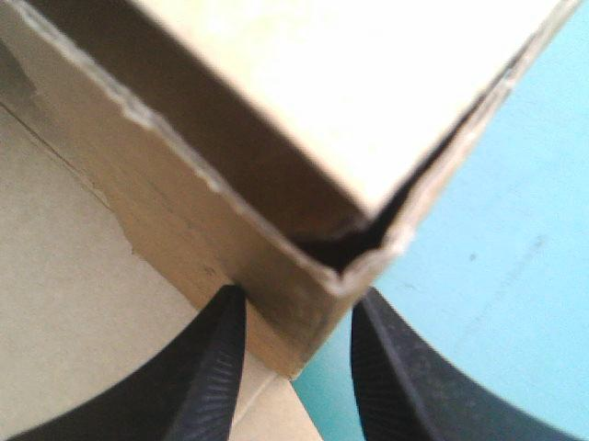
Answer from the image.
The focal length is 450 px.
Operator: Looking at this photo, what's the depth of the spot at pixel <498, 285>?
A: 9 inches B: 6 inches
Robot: A: 9 inches
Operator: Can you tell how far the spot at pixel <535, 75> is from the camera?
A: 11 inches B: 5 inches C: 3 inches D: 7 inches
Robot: A: 11 inches
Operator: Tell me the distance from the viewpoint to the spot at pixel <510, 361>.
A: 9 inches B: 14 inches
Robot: A: 9 inches
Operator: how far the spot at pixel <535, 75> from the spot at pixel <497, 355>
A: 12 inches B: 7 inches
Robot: B: 7 inches
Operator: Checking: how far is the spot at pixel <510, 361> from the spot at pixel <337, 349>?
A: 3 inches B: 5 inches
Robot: A: 3 inches
